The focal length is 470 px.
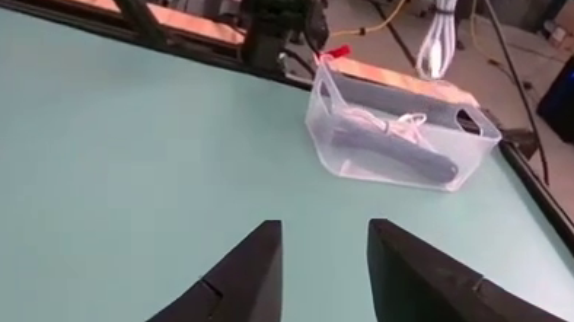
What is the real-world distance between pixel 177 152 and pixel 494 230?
348 mm

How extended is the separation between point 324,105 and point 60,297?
0.326m

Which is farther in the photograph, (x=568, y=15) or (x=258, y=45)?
(x=568, y=15)

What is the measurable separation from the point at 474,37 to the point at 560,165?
1.967 meters

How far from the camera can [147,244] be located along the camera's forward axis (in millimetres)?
354

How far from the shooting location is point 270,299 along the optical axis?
7.8cm

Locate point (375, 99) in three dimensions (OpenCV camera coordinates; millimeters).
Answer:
(120, -83, 642)

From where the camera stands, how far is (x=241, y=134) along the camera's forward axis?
514mm

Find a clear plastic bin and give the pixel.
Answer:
[404, 140]

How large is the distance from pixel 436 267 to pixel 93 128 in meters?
0.425

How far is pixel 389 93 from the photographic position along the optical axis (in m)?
0.638

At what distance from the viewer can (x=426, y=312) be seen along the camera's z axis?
7.6cm

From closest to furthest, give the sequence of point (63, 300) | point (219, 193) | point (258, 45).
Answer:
1. point (63, 300)
2. point (219, 193)
3. point (258, 45)

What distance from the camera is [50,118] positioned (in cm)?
43.9

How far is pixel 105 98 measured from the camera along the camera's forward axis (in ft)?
1.620

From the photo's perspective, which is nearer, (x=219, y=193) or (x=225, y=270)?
(x=225, y=270)

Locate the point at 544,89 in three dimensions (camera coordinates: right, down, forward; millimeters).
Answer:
(2065, -573, 3751)

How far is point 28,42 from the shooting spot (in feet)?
1.758
